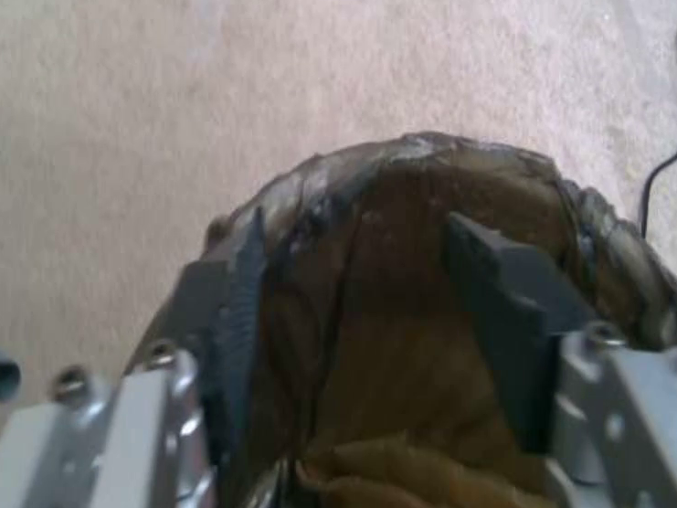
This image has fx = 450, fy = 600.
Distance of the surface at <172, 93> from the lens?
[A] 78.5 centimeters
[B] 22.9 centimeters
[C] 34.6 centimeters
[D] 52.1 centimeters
D
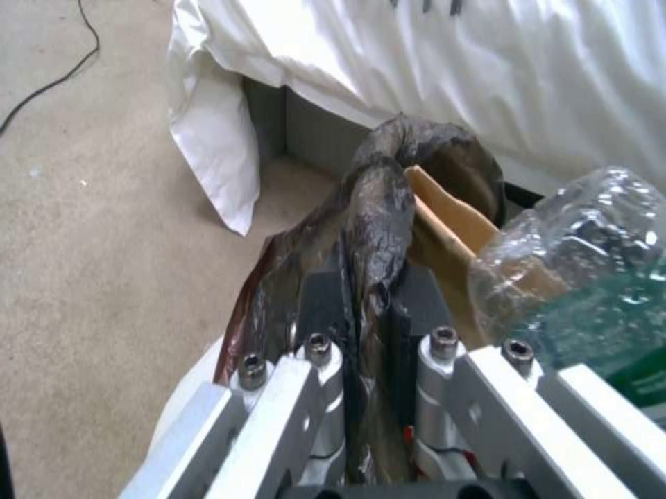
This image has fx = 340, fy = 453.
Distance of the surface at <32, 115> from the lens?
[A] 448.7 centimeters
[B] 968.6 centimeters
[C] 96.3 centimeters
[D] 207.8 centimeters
C
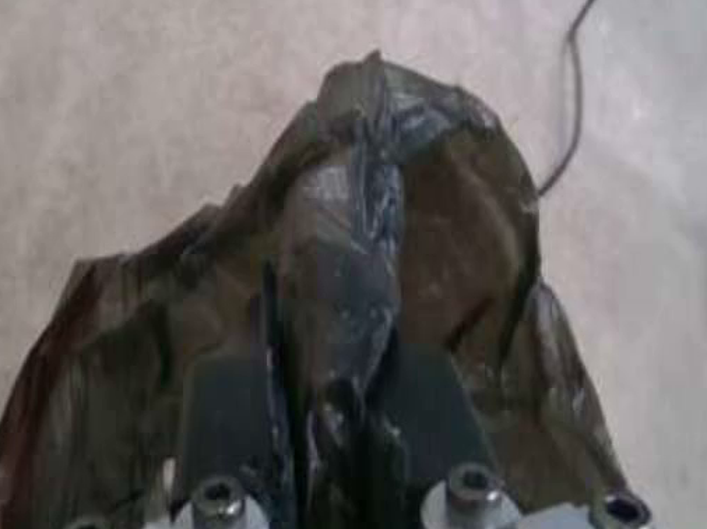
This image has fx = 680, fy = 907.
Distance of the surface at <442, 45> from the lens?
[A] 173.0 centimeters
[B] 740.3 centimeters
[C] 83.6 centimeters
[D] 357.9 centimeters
C
